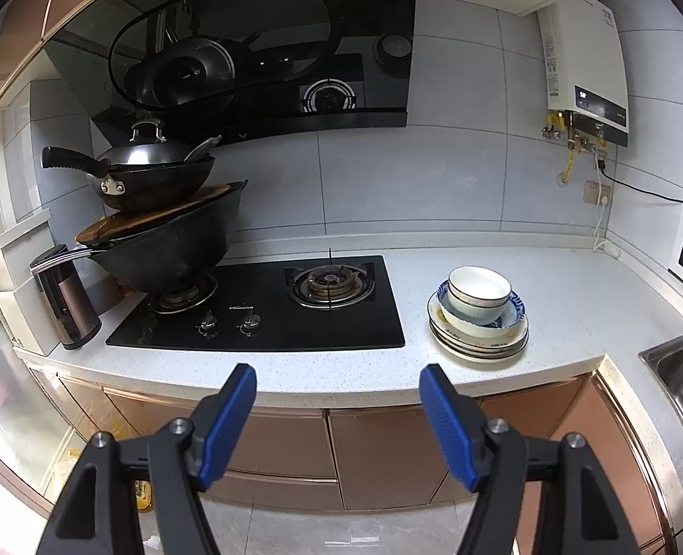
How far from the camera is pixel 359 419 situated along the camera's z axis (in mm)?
476

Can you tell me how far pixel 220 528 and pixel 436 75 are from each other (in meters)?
1.75

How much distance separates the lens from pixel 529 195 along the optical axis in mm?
879

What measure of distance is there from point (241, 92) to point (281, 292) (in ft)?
1.88

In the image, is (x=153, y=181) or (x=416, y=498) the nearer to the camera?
(x=153, y=181)

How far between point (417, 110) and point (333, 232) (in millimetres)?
480

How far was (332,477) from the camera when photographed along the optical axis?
61.2 centimetres

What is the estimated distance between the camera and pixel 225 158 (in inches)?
32.91

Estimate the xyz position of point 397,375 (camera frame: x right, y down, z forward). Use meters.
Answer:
(0.092, 0.161, 0.457)

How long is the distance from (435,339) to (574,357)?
29.8 centimetres

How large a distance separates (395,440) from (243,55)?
1.02m

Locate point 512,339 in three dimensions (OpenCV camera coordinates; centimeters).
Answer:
(29.2, 10.3, 43.4)

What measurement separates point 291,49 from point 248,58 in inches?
5.34

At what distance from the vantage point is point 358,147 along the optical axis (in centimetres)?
82.7

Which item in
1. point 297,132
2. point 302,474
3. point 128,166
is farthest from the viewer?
point 297,132

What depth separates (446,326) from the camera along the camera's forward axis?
1.519 ft

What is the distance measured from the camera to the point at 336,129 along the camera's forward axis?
802 mm

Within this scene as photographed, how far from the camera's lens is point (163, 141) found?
0.53 m

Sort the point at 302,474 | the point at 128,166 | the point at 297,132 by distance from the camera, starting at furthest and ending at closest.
the point at 297,132
the point at 302,474
the point at 128,166

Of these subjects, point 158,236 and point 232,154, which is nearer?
point 158,236

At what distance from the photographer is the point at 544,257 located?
0.85m

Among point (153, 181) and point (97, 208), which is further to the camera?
point (97, 208)

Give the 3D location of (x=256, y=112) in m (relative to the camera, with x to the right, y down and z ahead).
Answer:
(-0.237, -0.469, 0.713)
